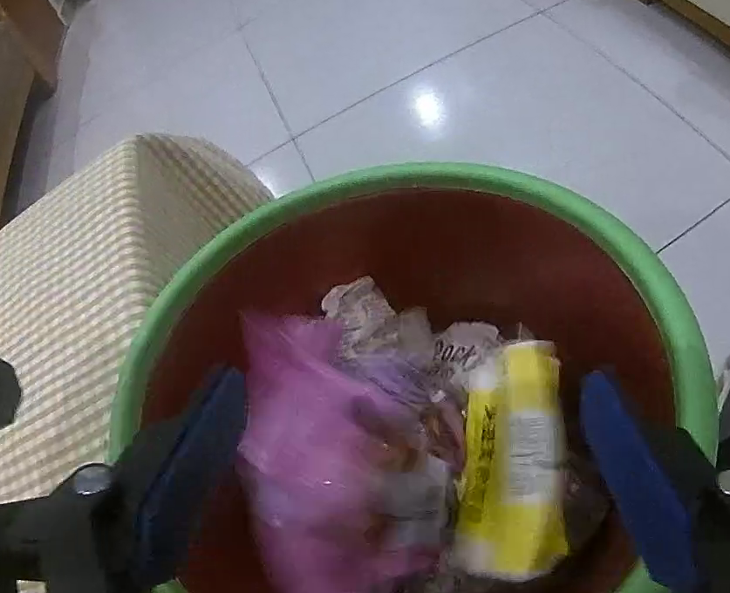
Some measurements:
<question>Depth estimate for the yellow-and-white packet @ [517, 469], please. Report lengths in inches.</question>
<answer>8.2</answer>
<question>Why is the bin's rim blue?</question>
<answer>The bin's rim is actually green, not blue.</answer>
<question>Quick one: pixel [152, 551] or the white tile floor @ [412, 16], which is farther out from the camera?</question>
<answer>white tile floor @ [412, 16]</answer>
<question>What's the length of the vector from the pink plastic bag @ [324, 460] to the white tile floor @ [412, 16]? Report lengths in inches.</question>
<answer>45.9</answer>
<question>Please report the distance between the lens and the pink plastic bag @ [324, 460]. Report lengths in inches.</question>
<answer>8.2</answer>
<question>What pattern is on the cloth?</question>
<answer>The cloth has a small checked pattern in pale yellow and white.</answer>
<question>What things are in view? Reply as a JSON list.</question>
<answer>["round bin", "pink plastic bag", "yellow packet", "crumpled wrappers", "checked cloth", "tile floor", "gripper fingers"]</answer>
